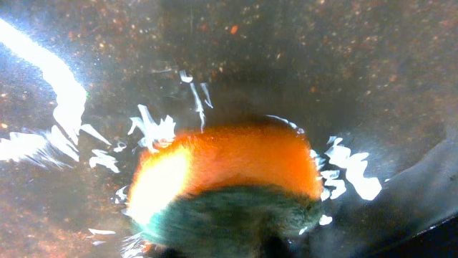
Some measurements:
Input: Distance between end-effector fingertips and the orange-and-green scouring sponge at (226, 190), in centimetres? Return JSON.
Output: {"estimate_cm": 3.5}
